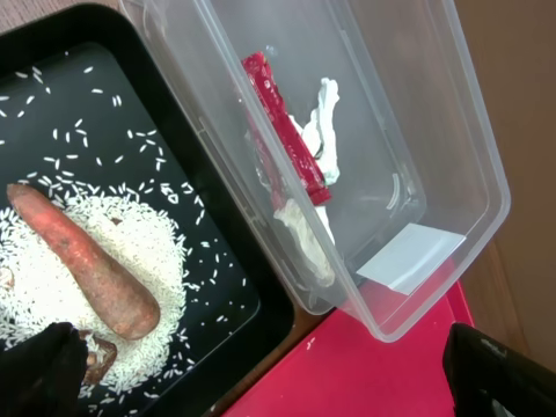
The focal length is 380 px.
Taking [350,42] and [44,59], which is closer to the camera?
[44,59]

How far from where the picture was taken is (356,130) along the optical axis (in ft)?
1.221

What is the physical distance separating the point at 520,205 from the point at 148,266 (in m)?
0.434

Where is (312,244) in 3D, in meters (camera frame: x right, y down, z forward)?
(0.025, 0.027, 0.276)

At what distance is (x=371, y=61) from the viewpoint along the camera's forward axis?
0.363 m

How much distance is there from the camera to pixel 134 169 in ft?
0.883

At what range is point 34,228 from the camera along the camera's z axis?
22.6cm

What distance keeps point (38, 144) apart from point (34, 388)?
0.210 metres

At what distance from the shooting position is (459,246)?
31.9 cm

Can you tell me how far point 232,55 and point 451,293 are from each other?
40.0 cm

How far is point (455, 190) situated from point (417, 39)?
144 millimetres

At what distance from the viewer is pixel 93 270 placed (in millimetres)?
233

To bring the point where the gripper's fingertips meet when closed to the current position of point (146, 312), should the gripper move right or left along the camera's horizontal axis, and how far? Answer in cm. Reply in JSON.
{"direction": "left", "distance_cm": 8.3}

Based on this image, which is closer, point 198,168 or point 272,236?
point 198,168

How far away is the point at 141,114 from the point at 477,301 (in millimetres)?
470

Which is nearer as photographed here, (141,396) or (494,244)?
(141,396)

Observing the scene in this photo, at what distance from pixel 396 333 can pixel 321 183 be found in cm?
13.0

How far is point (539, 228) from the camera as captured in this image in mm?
460

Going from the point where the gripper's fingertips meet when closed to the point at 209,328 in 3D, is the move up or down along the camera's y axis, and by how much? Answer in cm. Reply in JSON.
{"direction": "down", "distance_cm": 6.5}

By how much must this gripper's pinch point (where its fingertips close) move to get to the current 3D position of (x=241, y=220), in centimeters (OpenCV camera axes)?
(-2.3, -2.5, 18.4)

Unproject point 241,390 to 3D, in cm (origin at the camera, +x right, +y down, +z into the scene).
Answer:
(-3.2, 16.1, 32.8)

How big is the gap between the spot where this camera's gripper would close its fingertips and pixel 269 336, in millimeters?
222

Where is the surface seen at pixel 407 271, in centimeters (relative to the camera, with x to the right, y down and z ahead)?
(10.8, 5.3, 31.9)

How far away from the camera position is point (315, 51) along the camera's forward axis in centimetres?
34.1

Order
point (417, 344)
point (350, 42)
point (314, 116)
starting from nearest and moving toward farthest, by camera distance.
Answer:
point (314, 116), point (350, 42), point (417, 344)

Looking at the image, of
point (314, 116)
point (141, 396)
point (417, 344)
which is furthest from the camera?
point (417, 344)

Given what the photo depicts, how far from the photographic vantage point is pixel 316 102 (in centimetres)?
34.5
